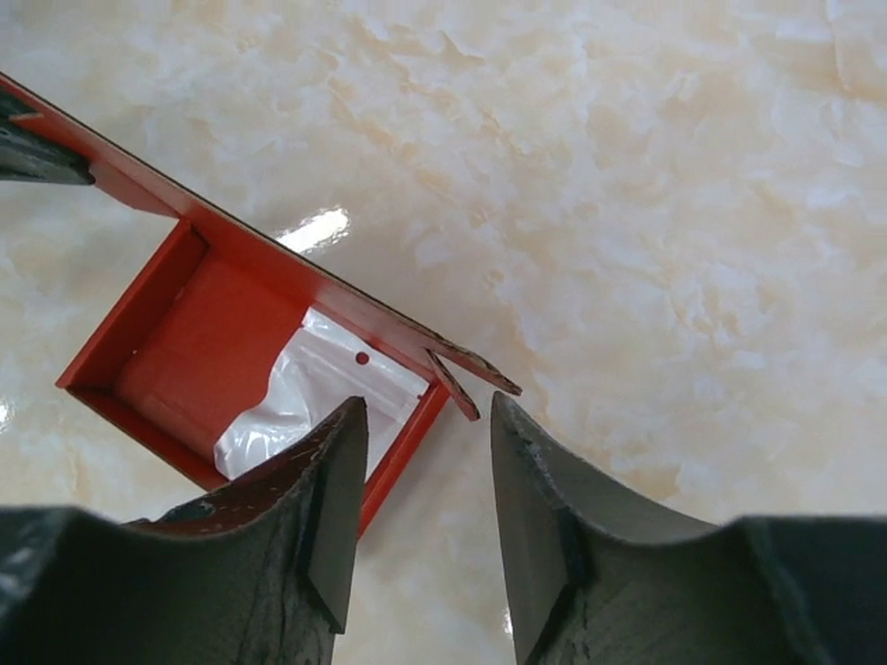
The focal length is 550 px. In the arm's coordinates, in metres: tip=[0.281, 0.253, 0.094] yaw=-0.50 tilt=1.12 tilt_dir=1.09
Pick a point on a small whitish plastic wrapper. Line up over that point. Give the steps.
Small whitish plastic wrapper: pixel (319, 373)
Going straight down, the gripper lands at: (439, 432)
Gap right in the image ≈ -0.050 m
Gap up in the image ≈ 0.024 m
Image right, in the arm's axes = (cos(yaw), sin(yaw)) = (cos(-0.50), sin(-0.50)) = (0.878, -0.479)
Image up, in the arm's axes = (-sin(yaw), cos(yaw)) = (0.479, 0.878)
Move = gap right × image right + gap up × image up = -0.050 × (0.878, -0.479) + 0.024 × (0.479, 0.878) = (-0.032, 0.045) m
Target = tip + move = (0.281, 0.253) + (-0.032, 0.045) = (0.249, 0.298) m
Length of the move = √((-0.032)² + 0.045²) = 0.055 m
Lined up before the move (within 0.02 m)? 0.055 ≥ 0.02, so no
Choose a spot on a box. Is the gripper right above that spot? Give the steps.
Box: pixel (183, 352)
Going straight down, the gripper lands at: (439, 432)
Gap right in the image ≈ -0.111 m
Gap up in the image ≈ 0.034 m
Image right, in the arm's axes = (cos(yaw), sin(yaw)) = (cos(-0.50), sin(-0.50)) = (0.878, -0.479)
Image up, in the arm's axes = (-sin(yaw), cos(yaw)) = (0.479, 0.878)
Move = gap right × image right + gap up × image up = -0.111 × (0.878, -0.479) + 0.034 × (0.479, 0.878) = (-0.081, 0.083) m
Target = tip + move = (0.281, 0.253) + (-0.081, 0.083) = (0.200, 0.336) m
Length of the move = √((-0.081)² + 0.083²) = 0.116 m
Lined up (within 0.02 m)? 0.116 ≥ 0.02, so no
